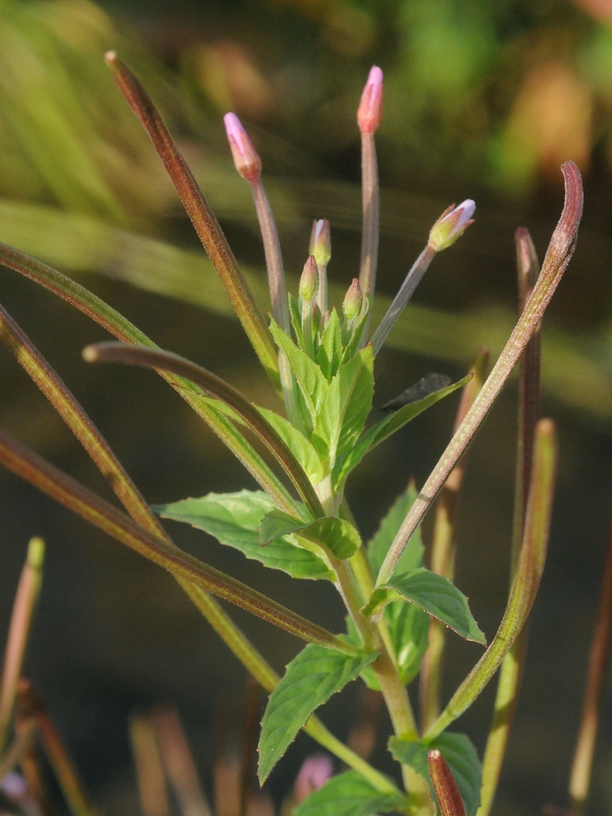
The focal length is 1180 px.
The camera is separated from the green leaf seen at <245, 529> by 0.134 m.
